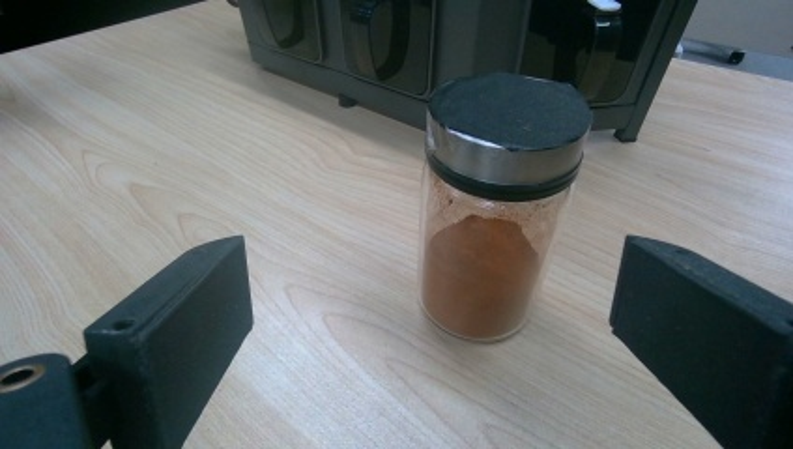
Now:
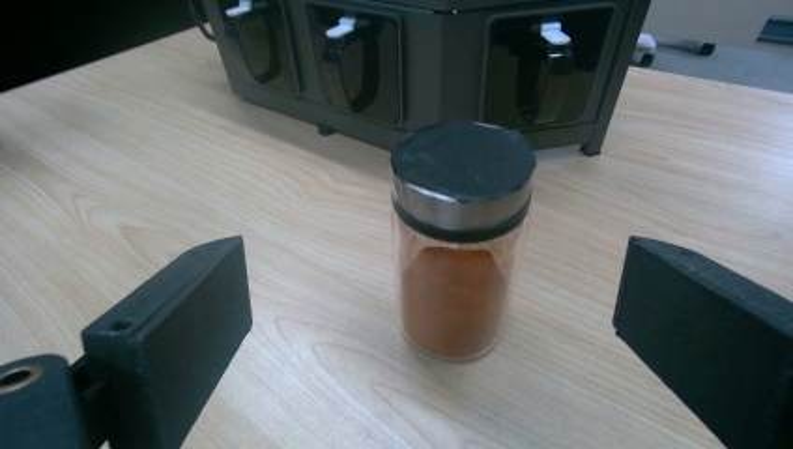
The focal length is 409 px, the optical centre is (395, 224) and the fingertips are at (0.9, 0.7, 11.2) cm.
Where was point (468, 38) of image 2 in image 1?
[508, 2]
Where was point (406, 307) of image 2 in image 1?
[429, 279]
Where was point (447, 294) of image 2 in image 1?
[479, 262]
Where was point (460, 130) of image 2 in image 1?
[506, 81]
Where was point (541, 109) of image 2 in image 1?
[581, 83]
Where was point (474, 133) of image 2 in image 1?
[521, 84]
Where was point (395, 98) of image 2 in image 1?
[424, 65]
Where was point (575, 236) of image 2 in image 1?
[610, 222]
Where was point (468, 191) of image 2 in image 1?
[517, 140]
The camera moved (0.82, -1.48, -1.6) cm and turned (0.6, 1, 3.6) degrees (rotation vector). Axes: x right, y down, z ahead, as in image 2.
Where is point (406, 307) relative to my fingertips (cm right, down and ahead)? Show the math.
Match in image 1: (429, 279)
Lens distortion: small
With the camera's turn undone = (429, 279) rotated by (-0.6, -1, -3.6) degrees = (425, 281)
Parallax in y = 281 - 307 = -26 px
Pixels from centre = 281 - 224 = 57 px
Depth = (focal length * move down - pixels from centre * move ahead) / parallax = (409 * (-1.48) - 57 * (-1.6)) / (-26) = (-605.32 - (-91.2)) / (-26) = -514.12 / (-26) = 19.8 cm
Right of the camera = (x - centre x) * depth / focal length = (406 - 395) * 19.8 / 409 = 0.5 cm
Down from the camera = (y - centre y) * depth / focal length = (307 - 224) * 19.8 / 409 = 4.0 cm
Offset = (right, down, depth) - fingertips = (0.5, 4.0, 19.8) - (0.9, 0.7, 11.2) = (-0.4, 3.3, 8.6) cm
Would closing now pinch that exact spot? no
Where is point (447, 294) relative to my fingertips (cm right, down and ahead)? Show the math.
Match in image 1: (479, 262)
Lens distortion: small
With the camera's turn undone = (479, 262) rotated by (-0.6, -1, -3.6) degrees = (474, 261)
Parallax in y = 261 - 294 = -33 px
Pixels from centre = 261 - 224 = 37 px
Depth = (focal length * move down - pixels from centre * move ahead) / parallax = (409 * (-1.48) - 37 * (-1.6)) / (-33) = (-605.32 - (-59.2)) / (-33) = -546.12 / (-33) = 16.5 cm
Right of the camera = (x - centre x) * depth / focal length = (447 - 395) * 16.5 / 409 = 2.1 cm
Down from the camera = (y - centre y) * depth / focal length = (294 - 224) * 16.5 / 409 = 2.8 cm
Offset = (right, down, depth) - fingertips = (2.1, 2.8, 16.5) - (0.9, 0.7, 11.2) = (1.2, 2.1, 5.3) cm
Would closing now pinch that exact spot? no
